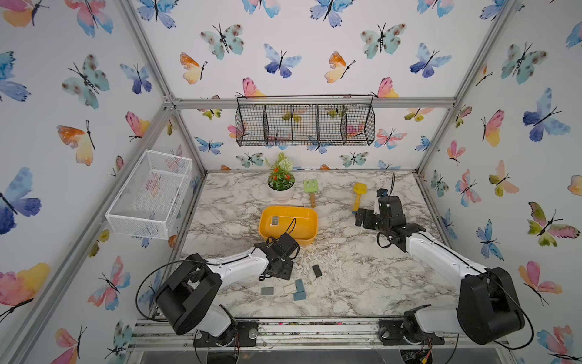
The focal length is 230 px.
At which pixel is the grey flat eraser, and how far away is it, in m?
(263, 290), 0.843 m
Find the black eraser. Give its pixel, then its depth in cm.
(316, 267), 89.3 cm
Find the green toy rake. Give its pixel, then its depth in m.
(312, 187), 1.165 m
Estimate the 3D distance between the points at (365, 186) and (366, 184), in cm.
1.7
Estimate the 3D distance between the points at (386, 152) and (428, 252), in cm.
73.0
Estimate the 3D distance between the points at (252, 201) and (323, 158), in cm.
43.6
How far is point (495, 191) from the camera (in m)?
0.786
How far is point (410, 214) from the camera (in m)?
1.062
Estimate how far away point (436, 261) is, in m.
0.527
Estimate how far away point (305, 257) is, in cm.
92.8
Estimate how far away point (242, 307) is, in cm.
81.6
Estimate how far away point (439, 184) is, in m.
1.120
